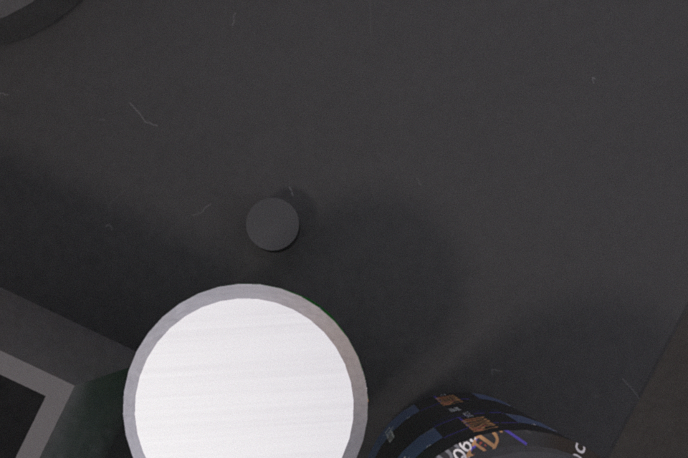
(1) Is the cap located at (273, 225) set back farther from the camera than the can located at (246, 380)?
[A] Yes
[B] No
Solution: A
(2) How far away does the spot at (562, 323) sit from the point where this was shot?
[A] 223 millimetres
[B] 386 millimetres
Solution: B
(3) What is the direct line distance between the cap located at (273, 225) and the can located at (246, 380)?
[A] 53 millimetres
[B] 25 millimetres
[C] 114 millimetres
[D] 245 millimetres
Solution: C
